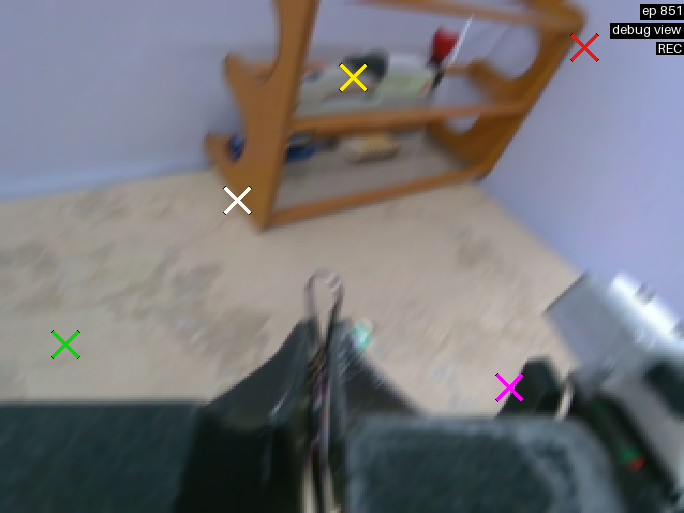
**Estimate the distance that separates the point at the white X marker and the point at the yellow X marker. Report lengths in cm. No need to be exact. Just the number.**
22

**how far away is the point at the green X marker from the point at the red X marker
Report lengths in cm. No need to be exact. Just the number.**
78

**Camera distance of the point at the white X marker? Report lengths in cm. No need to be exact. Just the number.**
58

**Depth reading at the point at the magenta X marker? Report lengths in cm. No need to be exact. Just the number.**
48

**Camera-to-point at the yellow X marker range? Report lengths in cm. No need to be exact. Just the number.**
49

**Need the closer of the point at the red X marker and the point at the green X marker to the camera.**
point at the green X marker

